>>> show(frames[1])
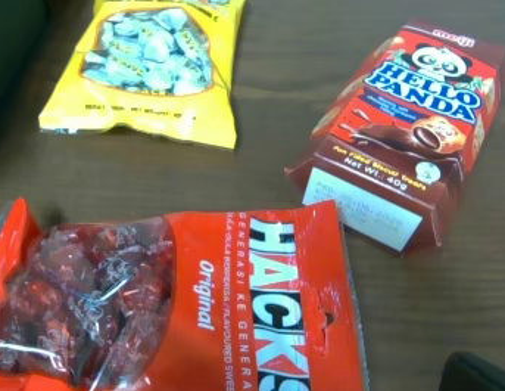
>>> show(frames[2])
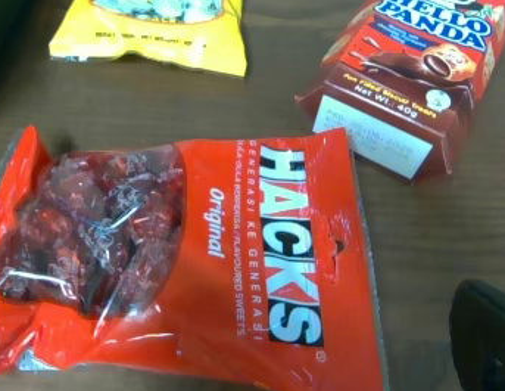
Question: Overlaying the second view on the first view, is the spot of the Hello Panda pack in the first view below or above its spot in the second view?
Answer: below

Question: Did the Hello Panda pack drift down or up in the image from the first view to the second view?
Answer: up

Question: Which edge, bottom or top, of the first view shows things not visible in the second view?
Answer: top

